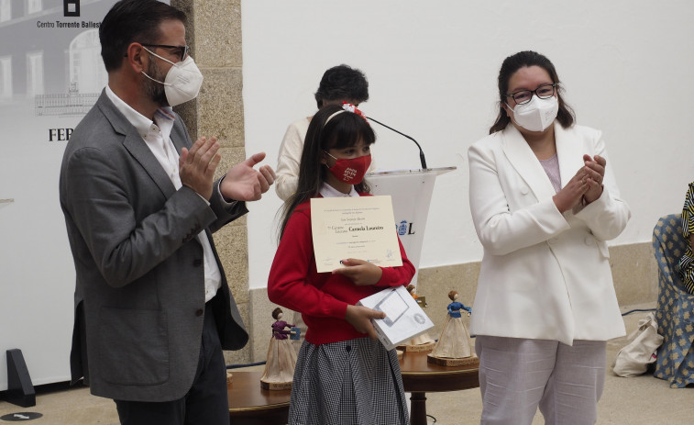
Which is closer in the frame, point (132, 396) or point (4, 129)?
point (132, 396)

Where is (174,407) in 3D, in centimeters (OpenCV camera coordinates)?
(-46, 52, 230)

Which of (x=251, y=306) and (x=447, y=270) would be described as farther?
(x=447, y=270)

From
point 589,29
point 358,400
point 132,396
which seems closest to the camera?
point 132,396

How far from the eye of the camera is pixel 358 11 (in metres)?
5.98

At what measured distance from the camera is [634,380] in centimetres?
556

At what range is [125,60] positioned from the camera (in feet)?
7.67

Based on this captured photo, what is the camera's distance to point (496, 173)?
10.0ft

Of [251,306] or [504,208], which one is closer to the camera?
[504,208]

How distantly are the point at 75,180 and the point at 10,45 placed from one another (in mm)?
3029

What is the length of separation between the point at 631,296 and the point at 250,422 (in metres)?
5.50

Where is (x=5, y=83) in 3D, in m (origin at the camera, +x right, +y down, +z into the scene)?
(-1.91, -0.72, 4.82)

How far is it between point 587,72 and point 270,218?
11.1ft

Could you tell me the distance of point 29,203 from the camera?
16.2 feet

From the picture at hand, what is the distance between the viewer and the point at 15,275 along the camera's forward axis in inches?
193

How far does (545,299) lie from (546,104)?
68 cm

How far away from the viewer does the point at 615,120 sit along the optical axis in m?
7.66

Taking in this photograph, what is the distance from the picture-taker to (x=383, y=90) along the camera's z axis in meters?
6.14

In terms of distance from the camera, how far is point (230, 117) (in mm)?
5352

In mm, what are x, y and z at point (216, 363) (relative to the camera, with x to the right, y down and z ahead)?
(-376, 434, 2479)

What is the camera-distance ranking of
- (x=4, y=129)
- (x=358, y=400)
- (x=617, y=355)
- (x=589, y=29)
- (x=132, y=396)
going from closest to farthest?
(x=132, y=396)
(x=358, y=400)
(x=4, y=129)
(x=617, y=355)
(x=589, y=29)

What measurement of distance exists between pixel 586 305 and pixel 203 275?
4.40ft

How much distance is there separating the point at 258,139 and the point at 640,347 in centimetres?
285
